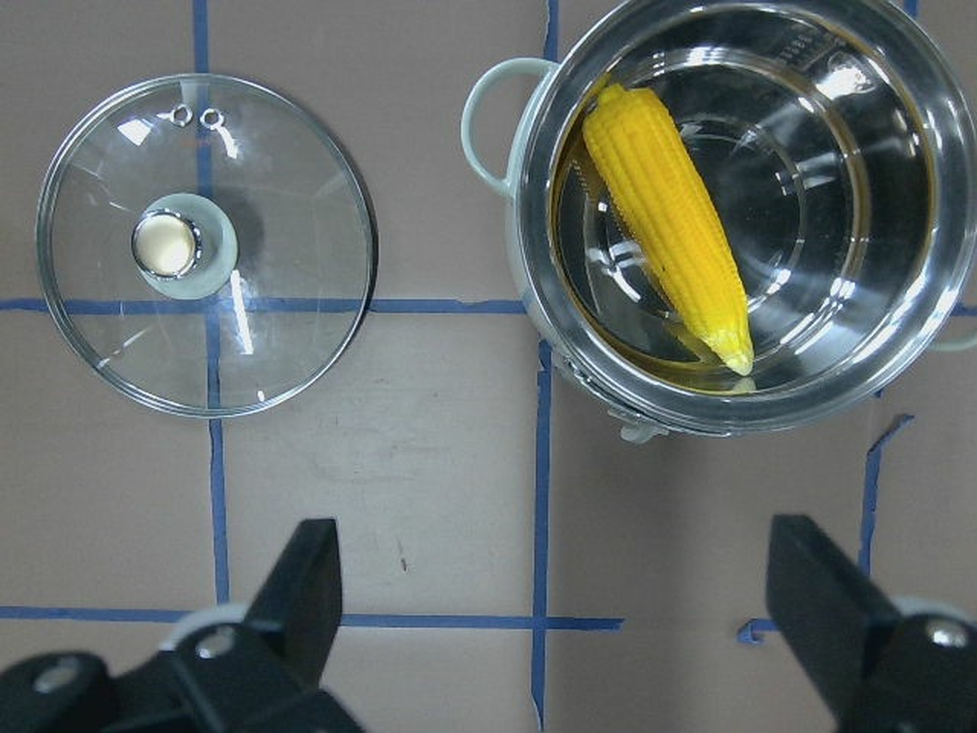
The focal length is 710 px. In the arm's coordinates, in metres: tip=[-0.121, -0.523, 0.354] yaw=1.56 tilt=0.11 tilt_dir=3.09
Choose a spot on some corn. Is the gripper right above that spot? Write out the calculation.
Corn: pixel (672, 246)
Going straight down, the gripper lands at: (527, 370)
Gap right in the picture ≈ 0.084 m
Gap up in the picture ≈ 0.081 m
Picture right, in the arm's axes = (cos(yaw), sin(yaw)) = (cos(1.56), sin(1.56)) = (0.011, 1.000)
Picture up, in the arm's axes = (-sin(yaw), cos(yaw)) = (-1.000, 0.011)
Move = gap right × picture right + gap up × picture up = 0.084 × (0.011, 1.000) + 0.081 × (-1.000, 0.011) = (-0.080, 0.085) m
Goal = tip + move = (-0.121, -0.523) + (-0.080, 0.085) = (-0.201, -0.438) m
Length of the move = √((-0.080)² + 0.085²) = 0.117 m
Lined up (within 0.02 m)? 0.117 ≥ 0.02, so no
